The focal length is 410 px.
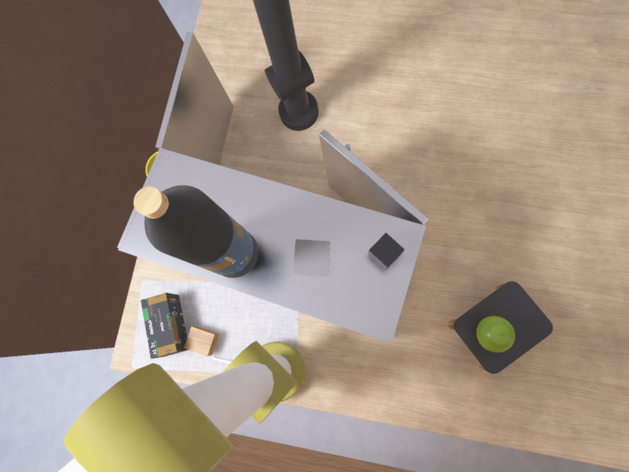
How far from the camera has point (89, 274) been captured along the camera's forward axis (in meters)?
1.25

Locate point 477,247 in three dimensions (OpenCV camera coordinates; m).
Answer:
(0.383, 0.027, 0.972)

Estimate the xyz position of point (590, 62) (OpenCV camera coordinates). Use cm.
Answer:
(69.4, -43.7, 104.2)

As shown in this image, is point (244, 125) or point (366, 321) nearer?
point (366, 321)

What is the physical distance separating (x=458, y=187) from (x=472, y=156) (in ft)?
0.29

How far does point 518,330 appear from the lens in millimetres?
858

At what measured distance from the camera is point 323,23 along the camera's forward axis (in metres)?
1.14

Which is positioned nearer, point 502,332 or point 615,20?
point 502,332

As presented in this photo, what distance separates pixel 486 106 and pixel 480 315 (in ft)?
1.73

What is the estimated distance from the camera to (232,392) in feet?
1.71

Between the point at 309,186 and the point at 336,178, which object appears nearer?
the point at 336,178

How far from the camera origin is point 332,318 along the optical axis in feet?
2.25

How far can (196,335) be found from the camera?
95.4 centimetres

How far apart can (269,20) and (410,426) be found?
2.815 feet

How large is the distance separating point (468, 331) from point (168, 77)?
1.35 meters

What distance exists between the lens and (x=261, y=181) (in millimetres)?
750

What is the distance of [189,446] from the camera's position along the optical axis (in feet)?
1.14
